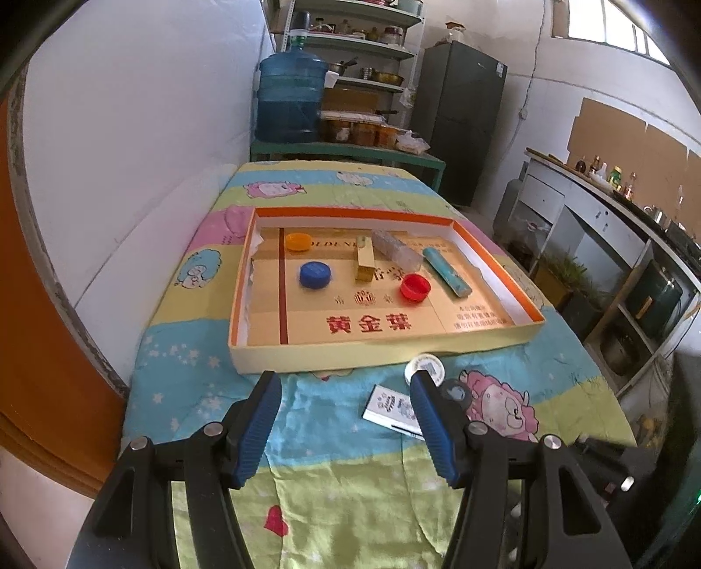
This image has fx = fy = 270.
> Of the two, the surface at (464, 369) and the surface at (211, 154), which is closest to the camera?
Options: the surface at (464, 369) | the surface at (211, 154)
the surface at (464, 369)
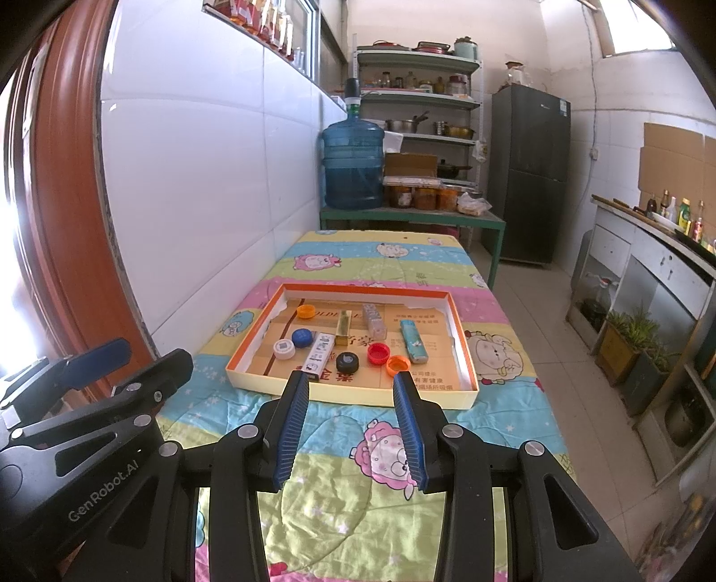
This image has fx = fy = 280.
> Of the two, the surface at (409, 195) and the surface at (524, 360), which is closest to the camera?
Options: the surface at (409, 195) | the surface at (524, 360)
the surface at (524, 360)
